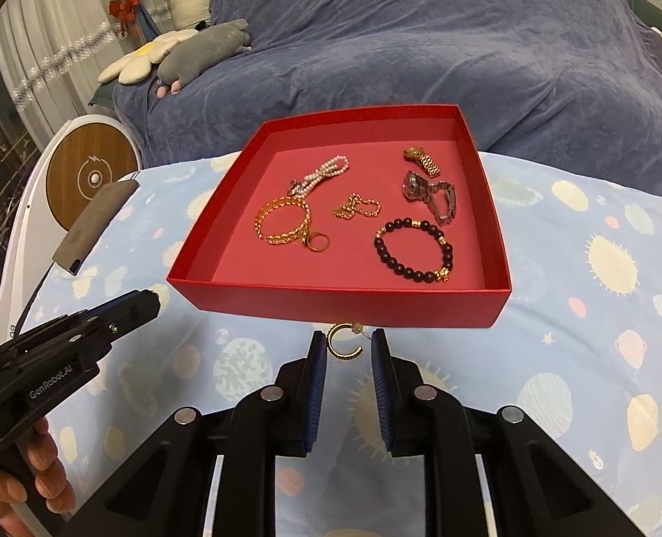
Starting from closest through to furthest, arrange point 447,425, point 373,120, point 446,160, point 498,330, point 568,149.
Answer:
point 447,425, point 498,330, point 446,160, point 373,120, point 568,149

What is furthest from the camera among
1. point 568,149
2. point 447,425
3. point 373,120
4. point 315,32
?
point 315,32

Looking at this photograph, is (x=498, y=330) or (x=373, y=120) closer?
(x=498, y=330)

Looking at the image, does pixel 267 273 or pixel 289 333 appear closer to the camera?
pixel 289 333

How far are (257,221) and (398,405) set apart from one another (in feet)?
0.79

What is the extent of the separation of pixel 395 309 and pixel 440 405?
0.10 metres

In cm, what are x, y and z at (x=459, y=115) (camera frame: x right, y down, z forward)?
(13.5, -16.3, 25.4)

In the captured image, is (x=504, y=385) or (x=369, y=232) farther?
(x=369, y=232)

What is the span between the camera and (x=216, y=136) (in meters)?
0.85

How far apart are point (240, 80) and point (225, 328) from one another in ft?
2.69

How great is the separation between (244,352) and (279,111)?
2.423ft

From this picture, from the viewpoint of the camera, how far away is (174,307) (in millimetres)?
247

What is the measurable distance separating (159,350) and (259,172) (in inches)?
8.95

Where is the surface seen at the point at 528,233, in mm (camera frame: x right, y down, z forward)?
(170, -30, 206)

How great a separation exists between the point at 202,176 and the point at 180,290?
9.28 inches

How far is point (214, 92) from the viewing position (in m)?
0.76

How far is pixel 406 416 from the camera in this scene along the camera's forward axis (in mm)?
70

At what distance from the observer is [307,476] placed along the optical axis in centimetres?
14.6

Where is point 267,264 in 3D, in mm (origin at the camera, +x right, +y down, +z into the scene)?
(-56, -3, 252)

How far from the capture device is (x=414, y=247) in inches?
8.88

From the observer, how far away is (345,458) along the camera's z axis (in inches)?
5.88

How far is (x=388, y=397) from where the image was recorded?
0.08 metres

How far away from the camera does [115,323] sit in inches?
4.81
